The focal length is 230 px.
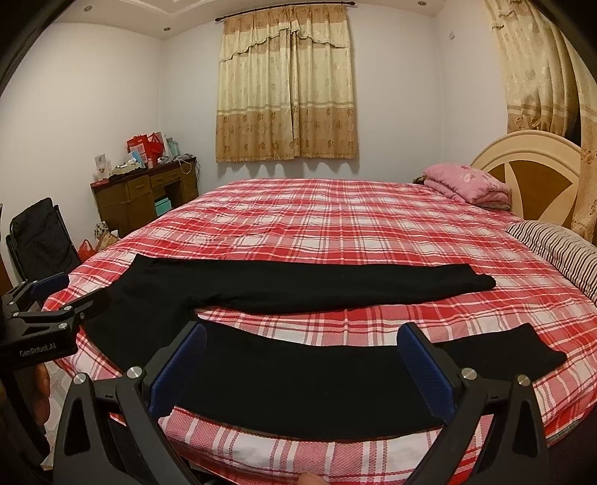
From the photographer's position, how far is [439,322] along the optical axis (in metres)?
0.308

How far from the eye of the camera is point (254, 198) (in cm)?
104.6

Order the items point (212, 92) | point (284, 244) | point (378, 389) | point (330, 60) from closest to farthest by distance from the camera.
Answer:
point (378, 389) → point (284, 244) → point (330, 60) → point (212, 92)

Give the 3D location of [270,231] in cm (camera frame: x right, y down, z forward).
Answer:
(-8.8, -7.4, 67.0)

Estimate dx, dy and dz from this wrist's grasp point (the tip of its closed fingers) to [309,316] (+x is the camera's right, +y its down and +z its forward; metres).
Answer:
(0.013, 0.059, 0.231)

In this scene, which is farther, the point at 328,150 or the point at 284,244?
the point at 328,150

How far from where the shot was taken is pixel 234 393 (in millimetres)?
235

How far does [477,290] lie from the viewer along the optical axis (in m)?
0.374

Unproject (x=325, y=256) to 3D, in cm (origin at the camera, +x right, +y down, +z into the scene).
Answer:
(6.0, -0.2, 53.6)

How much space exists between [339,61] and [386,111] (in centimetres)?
72.4

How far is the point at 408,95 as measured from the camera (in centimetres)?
174.6

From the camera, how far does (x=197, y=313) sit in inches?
14.29

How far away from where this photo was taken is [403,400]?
20.8 cm

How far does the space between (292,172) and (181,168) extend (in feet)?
4.065

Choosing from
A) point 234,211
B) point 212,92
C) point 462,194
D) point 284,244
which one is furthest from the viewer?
point 212,92

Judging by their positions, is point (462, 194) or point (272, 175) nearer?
point (462, 194)

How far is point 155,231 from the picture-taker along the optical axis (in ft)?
2.202

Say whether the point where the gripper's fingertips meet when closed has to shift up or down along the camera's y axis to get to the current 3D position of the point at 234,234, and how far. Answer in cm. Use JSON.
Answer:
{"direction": "up", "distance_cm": 10.6}

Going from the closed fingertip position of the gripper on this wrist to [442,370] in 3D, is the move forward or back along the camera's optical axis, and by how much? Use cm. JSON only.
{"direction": "back", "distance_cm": 6.1}

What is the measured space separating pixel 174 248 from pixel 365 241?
540mm

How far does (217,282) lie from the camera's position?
43.3 centimetres

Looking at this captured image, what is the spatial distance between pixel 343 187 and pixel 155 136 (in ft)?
7.427

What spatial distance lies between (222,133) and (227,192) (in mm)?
1465

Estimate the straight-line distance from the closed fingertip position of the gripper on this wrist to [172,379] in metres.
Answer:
0.078

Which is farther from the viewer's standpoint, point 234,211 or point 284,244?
point 234,211

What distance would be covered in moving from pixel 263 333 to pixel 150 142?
264.6 centimetres

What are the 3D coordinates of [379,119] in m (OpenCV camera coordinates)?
(0.813, -1.409, 1.944)
